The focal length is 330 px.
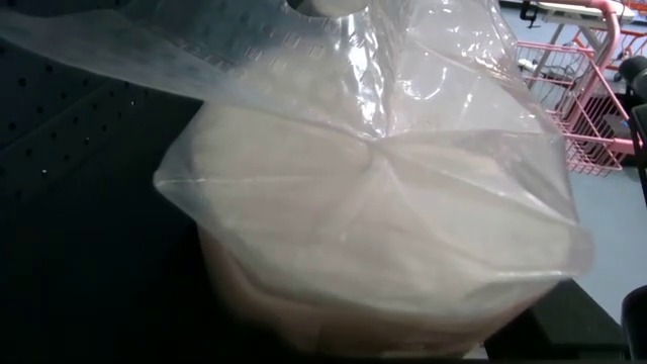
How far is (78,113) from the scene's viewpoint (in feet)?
1.025

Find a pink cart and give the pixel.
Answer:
(591, 91)

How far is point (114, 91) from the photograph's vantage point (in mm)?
345

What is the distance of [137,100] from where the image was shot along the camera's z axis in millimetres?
373
